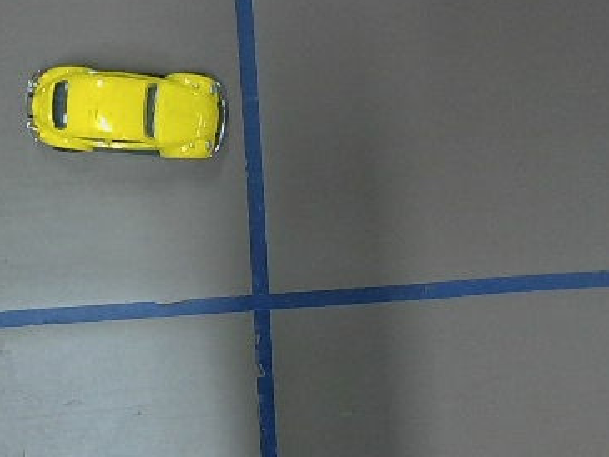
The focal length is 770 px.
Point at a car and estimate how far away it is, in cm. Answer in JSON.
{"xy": [80, 107], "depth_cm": 42.6}
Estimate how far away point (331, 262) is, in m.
0.469
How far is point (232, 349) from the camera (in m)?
0.475
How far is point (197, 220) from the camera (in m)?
0.465
